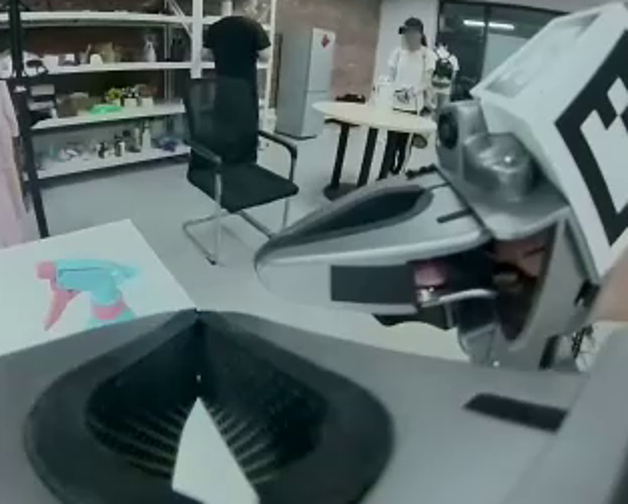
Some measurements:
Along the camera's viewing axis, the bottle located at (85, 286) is 41 cm out.
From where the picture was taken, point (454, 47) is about 515 cm away.
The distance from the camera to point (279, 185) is 171 cm.
